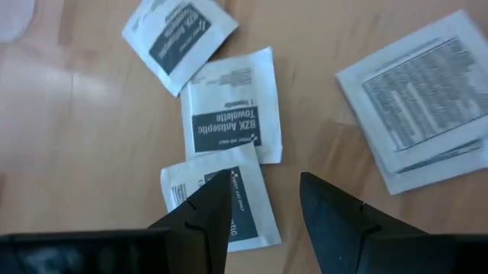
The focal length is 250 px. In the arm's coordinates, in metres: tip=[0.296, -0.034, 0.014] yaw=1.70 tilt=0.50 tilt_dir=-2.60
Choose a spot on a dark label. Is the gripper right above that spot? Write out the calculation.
Dark label: pixel (241, 208)
Where the gripper would land: (272, 180)
Error right in the picture ≈ -0.016 m
Error up in the picture ≈ -0.014 m
Picture right, in the arm's axes = (cos(yaw), sin(yaw)) = (cos(1.70), sin(1.70)) = (-0.129, 0.992)
Picture up, in the arm's axes = (-sin(yaw), cos(yaw)) = (-0.992, -0.129)
Move = error right × picture right + error up × picture up = -0.016 × (-0.129, 0.992) + (-0.014) × (-0.992, -0.129) = (0.016, -0.014) m
New position = tip + move = (0.296, -0.034) + (0.016, -0.014) = (0.312, -0.048) m
Length of the move = √(0.016² + (-0.014)²) = 0.021 m
Lined up (within 0.02 m)? 0.021 ≥ 0.02, so no
